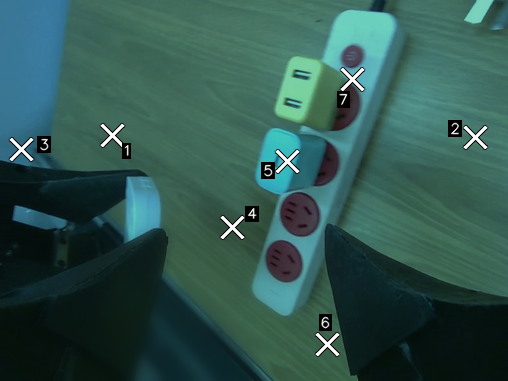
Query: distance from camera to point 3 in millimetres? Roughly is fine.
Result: about 616 millimeters
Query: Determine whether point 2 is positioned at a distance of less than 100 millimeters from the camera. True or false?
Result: false
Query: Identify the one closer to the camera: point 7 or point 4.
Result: point 7
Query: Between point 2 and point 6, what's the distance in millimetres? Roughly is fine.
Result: about 209 millimeters
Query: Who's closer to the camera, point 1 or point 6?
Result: point 6
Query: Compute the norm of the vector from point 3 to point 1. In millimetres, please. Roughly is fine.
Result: about 300 millimeters
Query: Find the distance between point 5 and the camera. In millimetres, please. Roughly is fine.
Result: about 207 millimeters
